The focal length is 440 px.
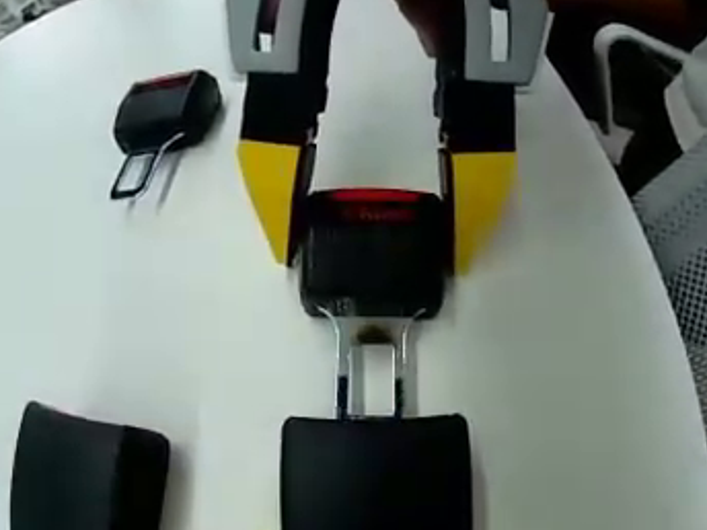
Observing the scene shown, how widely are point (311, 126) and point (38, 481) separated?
144mm

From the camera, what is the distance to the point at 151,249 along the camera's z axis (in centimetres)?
17.4

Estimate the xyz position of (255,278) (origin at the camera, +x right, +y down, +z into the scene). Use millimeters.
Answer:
(-37, 5, 163)

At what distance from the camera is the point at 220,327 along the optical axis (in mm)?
152

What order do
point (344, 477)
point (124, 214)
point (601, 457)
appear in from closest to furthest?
point (344, 477) → point (601, 457) → point (124, 214)

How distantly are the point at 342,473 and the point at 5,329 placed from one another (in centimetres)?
17.2

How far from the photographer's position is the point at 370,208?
14.9 centimetres

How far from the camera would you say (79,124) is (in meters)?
0.24

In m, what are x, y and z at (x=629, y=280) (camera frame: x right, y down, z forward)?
(0.118, 0.002, 0.161)

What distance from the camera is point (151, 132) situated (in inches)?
7.75

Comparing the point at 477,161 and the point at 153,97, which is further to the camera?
the point at 153,97

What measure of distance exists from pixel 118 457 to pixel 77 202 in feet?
0.49

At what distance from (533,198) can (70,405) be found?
0.21 meters

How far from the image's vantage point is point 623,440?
0.406ft

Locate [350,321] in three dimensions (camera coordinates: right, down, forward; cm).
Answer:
(-0.1, 1.9, 14.3)

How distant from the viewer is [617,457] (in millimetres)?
121

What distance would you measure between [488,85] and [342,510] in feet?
0.42

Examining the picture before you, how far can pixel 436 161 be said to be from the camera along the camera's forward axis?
19.7cm

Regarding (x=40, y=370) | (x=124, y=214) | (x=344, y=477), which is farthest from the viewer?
(x=124, y=214)

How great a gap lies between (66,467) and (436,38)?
18.5 cm

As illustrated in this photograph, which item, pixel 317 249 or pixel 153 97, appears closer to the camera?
pixel 317 249

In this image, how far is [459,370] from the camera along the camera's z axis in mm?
141

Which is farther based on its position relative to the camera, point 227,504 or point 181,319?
point 181,319
